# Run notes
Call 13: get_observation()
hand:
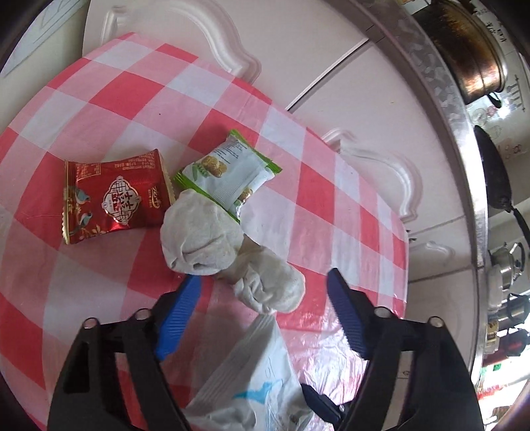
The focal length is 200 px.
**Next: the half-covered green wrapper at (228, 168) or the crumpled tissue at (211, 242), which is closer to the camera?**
the crumpled tissue

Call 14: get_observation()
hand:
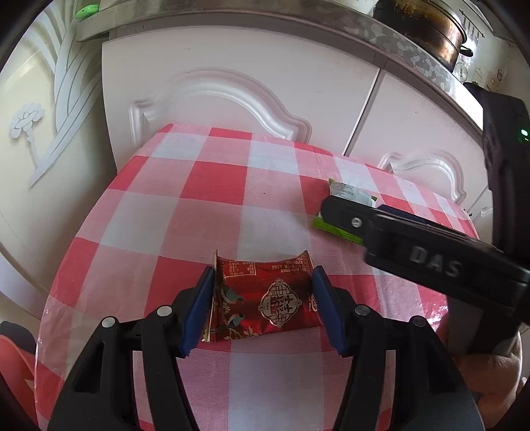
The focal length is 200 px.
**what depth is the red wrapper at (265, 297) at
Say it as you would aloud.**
one hundred six millimetres

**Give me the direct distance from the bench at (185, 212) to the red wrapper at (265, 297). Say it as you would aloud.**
ninety-three millimetres

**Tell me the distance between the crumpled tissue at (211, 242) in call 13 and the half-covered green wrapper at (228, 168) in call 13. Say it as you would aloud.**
fifty-four millimetres

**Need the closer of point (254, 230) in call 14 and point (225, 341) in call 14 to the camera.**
point (225, 341) in call 14

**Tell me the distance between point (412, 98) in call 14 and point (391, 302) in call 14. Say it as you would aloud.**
two hundred sixty-six millimetres

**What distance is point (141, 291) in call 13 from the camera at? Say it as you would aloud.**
one hundred three millimetres

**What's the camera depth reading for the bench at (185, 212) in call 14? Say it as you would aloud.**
one hundred fifty-four millimetres

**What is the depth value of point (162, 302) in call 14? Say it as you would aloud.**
one hundred six millimetres

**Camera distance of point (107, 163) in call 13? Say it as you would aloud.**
ninety-two millimetres

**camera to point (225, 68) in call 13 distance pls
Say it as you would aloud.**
one hundred ninety-nine millimetres

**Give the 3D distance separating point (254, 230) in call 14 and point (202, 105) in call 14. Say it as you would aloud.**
one hundred ninety-six millimetres

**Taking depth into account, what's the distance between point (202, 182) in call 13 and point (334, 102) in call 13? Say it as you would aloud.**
one hundred ninety-eight millimetres

